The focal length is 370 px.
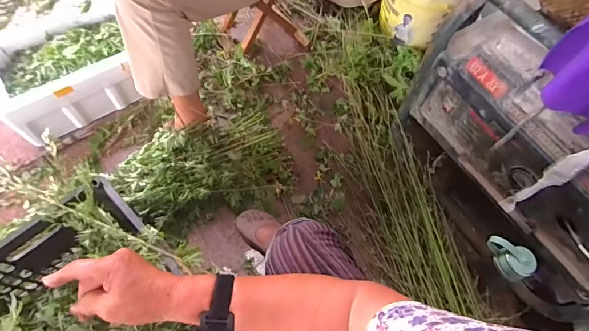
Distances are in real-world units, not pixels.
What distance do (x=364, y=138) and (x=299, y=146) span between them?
0.626 ft

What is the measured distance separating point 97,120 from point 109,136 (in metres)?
0.067

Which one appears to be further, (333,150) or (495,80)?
(333,150)

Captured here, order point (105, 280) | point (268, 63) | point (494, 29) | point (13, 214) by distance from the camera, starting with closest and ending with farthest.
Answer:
point (105, 280) → point (494, 29) → point (13, 214) → point (268, 63)

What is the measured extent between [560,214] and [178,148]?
2.851 feet

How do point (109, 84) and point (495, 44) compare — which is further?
point (109, 84)

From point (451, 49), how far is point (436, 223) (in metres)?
0.399

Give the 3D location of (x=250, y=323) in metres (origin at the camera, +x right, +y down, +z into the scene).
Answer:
(-0.047, 0.170, 0.399)

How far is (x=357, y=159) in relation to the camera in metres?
1.062

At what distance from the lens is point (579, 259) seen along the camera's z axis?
2.317ft

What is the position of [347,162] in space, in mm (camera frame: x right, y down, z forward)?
(152, -9, 1069)

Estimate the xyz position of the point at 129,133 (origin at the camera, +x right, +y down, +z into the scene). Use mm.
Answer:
(-497, -95, 1119)

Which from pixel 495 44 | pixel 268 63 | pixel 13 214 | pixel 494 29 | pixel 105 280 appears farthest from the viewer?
pixel 268 63

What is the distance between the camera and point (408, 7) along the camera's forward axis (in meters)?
1.141

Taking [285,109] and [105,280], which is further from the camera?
[285,109]

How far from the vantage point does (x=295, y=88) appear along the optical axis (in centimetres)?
120.8

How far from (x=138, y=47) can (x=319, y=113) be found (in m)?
0.552

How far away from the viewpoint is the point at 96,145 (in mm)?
1085

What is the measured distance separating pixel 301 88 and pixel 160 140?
474 millimetres

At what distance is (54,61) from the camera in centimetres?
99.8

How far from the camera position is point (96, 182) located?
723 mm

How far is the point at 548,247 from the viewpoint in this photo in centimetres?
75.8

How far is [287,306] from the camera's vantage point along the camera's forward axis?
39.6cm
